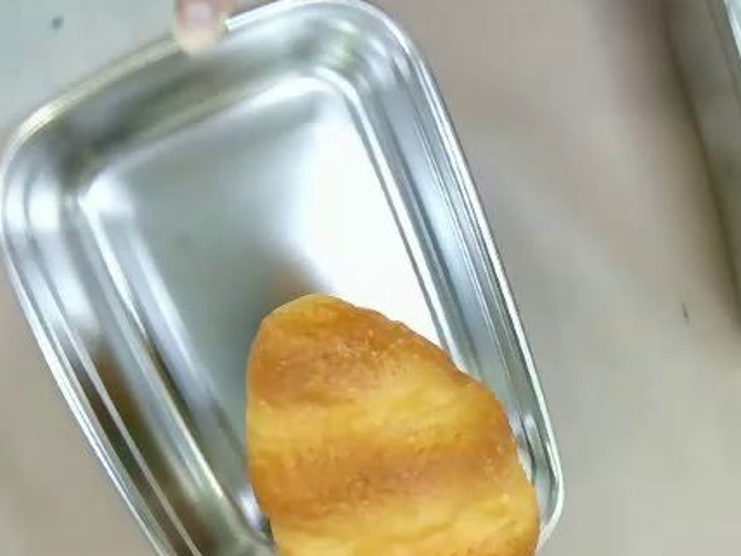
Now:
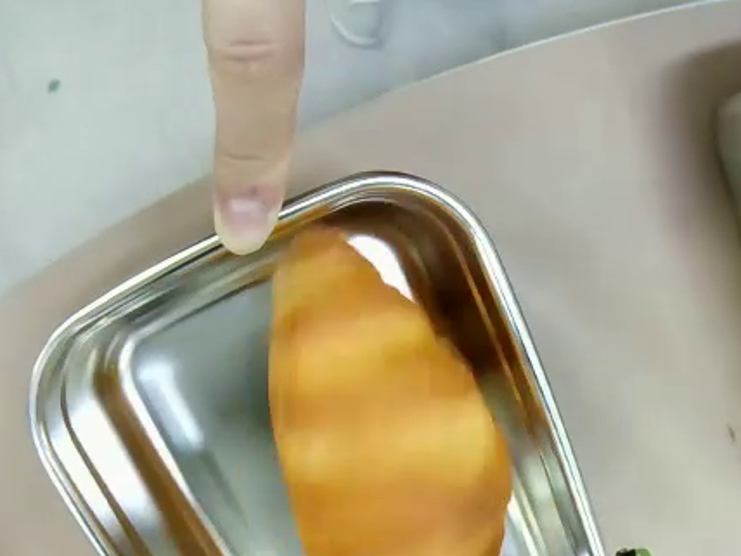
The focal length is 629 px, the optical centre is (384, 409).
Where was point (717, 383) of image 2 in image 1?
[670, 260]
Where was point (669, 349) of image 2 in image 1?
[619, 218]
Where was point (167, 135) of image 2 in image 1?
hidden
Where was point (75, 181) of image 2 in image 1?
hidden
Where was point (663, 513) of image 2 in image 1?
[616, 389]
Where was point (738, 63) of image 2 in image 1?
out of view
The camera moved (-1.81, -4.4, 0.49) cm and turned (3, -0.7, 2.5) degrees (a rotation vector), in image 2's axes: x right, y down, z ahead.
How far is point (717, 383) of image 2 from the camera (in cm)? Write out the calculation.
Same point in image 1: (670, 260)
Lens distortion: too large to triangulate
Estimated depth ≈ 23.4 cm
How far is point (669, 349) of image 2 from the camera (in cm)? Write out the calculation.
Same point in image 1: (619, 218)
Lens distortion: too large to triangulate
Estimated depth ≈ 22.6 cm
